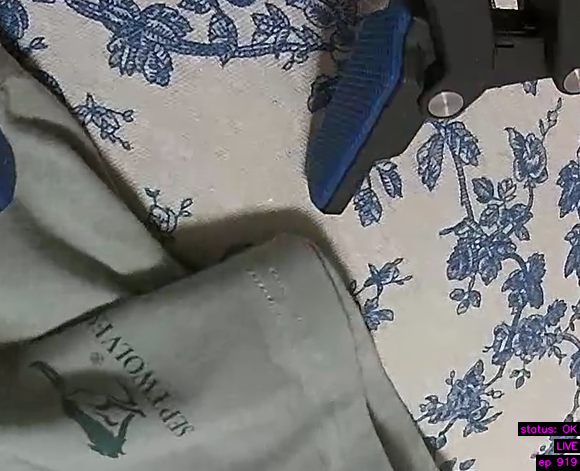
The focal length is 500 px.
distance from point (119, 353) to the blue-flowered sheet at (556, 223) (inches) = 5.4
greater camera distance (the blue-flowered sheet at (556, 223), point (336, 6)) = blue-flowered sheet at (556, 223)
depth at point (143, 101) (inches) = 4.4
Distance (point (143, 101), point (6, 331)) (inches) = 2.9
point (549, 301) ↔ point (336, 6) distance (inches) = 4.7
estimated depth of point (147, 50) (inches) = 4.1
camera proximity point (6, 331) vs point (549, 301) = point (6, 331)
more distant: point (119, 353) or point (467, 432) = point (467, 432)
